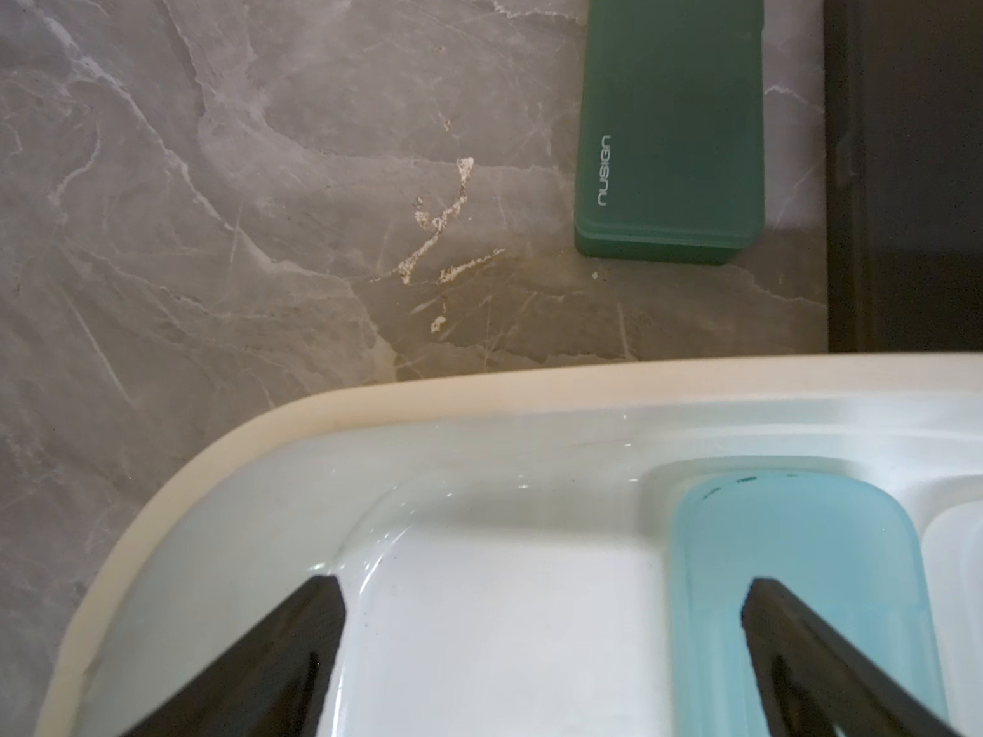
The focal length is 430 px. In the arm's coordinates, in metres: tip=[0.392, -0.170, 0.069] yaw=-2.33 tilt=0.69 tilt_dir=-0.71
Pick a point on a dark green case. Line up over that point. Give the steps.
Dark green case: pixel (669, 178)
Spot straight below the gripper: (543, 546)
Error right in the image ≈ 0.049 m
Error up in the image ≈ 0.125 m
Image right, in the arm's axes = (cos(yaw), sin(yaw)) = (cos(-2.33), sin(-2.33)) = (-0.688, -0.725)
Image up, in the arm's axes = (-sin(yaw), cos(yaw)) = (0.725, -0.688)
Move = error right · image right + error up · image up = 0.049 · (-0.688, -0.725) + 0.125 · (0.725, -0.688) = (0.057, -0.122) m
Goal = tip + move = (0.392, -0.170) + (0.057, -0.122) = (0.449, -0.292) m
Distance to move = √(0.057² + (-0.122)²) = 0.135 m
Lined up before the move (within 0.02 m)? 0.135 ≥ 0.02, so no
